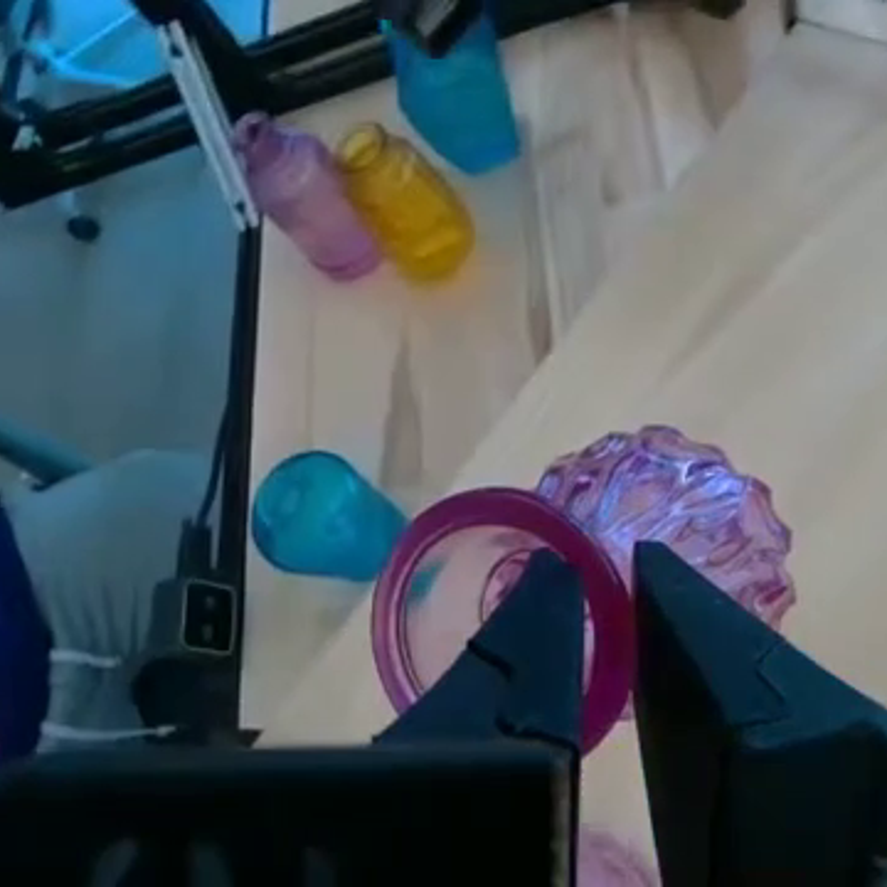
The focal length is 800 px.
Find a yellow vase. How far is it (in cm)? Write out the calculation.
Pixel: (407, 205)
Edge pixels: (358, 129), (454, 272)
Size in the image = sqrt((454 - 358)^2 + (272 - 129)^2) = 172 px
Physical size ≈ 11.4 cm
Distance from the camera = focal length * physical size / size in the image = 800 * 11.4 / 172 = 53.0 cm
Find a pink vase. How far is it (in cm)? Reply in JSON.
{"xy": [649, 484], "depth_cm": 13.6}
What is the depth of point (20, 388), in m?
1.895
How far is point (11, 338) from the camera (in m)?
1.975
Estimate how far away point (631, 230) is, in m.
0.525
